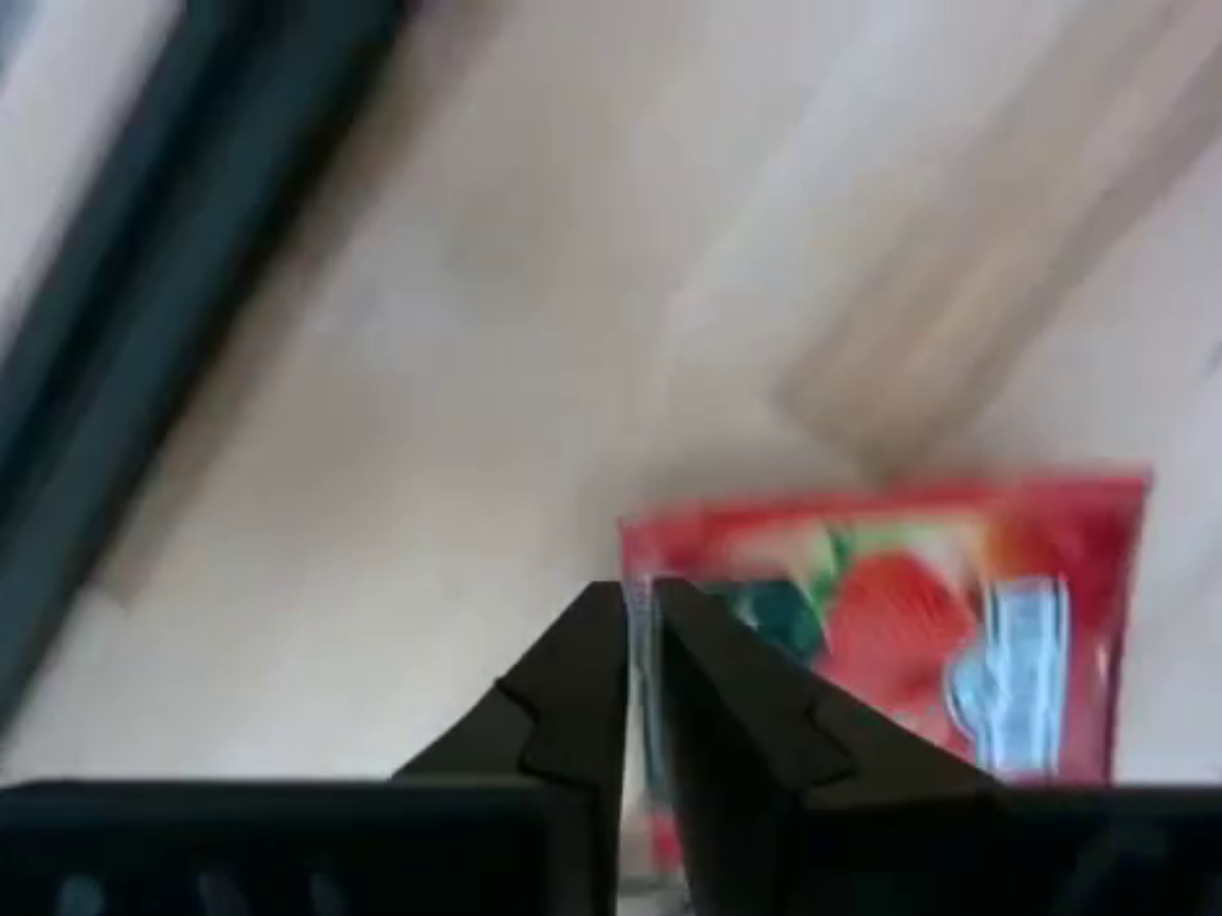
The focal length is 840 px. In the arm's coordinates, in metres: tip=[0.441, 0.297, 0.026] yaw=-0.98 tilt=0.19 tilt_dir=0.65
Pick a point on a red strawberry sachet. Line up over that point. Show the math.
Red strawberry sachet: at (937, 592)
Where the gripper would land: (631, 574)
Offset right in the picture ≈ 0.042 m
Offset up in the picture ≈ 0.001 m
Picture right, in the arm's axes = (cos(yaw), sin(yaw)) = (cos(-0.98), sin(-0.98)) = (0.557, -0.830)
Picture up, in the arm's axes = (-sin(yaw), cos(yaw)) = (0.830, 0.557)
Move = offset right * picture right + offset up * picture up = 0.042 * (0.557, -0.830) + 0.001 * (0.830, 0.557) = (0.024, -0.034) m
Target = tip + move = (0.441, 0.297) + (0.024, -0.034) = (0.465, 0.263) m
Distance to move = sqrt(0.024^2 + (-0.034)^2) = 0.042 m
Lined up before the move (within 0.02 m)? 0.042 >= 0.02, so no
